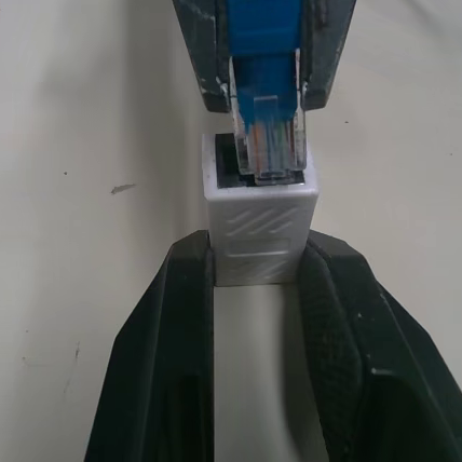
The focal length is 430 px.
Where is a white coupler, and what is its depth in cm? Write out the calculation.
Pixel: (260, 228)
Edge pixels: (207, 210), (315, 205)
Size in the image = √((315 - 207)² + (210 - 205)²) = 108 px
Real size ≈ 2.0 cm
Depth = focal length · real size / size in the image = 430 · 2.0 / 108 = 8.0 cm
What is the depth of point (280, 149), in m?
0.072
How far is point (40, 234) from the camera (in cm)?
11.3
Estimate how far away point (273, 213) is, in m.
0.078
